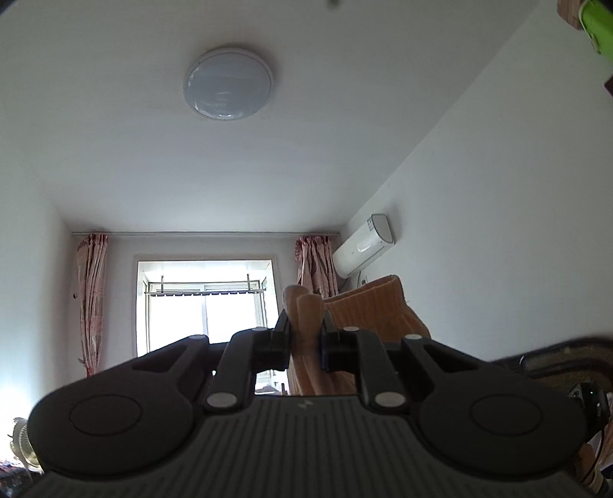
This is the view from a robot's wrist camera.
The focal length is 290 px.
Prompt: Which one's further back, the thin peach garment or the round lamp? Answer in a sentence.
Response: Comparing the thin peach garment with the round lamp, the object at greater depth is the round lamp.

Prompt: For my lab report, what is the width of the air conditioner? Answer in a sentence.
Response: The estimated width of the air conditioner is 1.0 feet.

